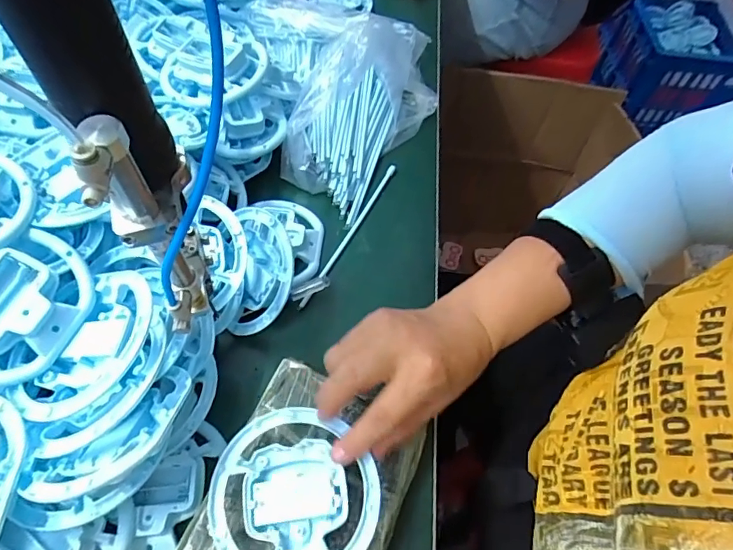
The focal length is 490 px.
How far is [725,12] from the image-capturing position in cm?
211.8

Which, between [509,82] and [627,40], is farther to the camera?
[627,40]

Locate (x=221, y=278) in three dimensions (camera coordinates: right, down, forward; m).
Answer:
(-0.119, 0.003, 0.390)

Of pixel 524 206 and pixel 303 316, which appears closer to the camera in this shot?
pixel 303 316

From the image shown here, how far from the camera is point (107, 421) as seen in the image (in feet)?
0.907

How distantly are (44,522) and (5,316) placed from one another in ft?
0.406

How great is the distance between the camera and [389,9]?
0.741 m

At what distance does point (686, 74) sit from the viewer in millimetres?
1437

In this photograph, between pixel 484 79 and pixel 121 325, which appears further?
pixel 484 79

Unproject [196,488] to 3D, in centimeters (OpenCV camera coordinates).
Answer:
(-11.8, 14.8, 33.4)

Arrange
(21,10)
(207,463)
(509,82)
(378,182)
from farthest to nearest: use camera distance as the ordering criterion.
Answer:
(509,82)
(378,182)
(207,463)
(21,10)

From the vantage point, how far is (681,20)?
2.230m

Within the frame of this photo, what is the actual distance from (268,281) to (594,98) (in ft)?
3.230

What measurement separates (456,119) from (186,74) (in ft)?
2.723

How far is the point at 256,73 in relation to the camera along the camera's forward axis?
1.499 feet

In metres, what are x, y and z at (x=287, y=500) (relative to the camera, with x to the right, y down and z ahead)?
(-0.052, 0.145, 0.314)

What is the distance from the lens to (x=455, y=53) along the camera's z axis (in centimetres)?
104.1

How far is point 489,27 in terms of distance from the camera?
1.031m

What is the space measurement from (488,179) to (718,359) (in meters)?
1.152

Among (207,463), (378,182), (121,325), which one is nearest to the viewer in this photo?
(121,325)

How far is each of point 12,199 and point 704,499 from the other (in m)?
0.437

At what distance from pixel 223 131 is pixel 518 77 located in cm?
82.4

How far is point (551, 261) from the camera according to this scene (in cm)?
35.9
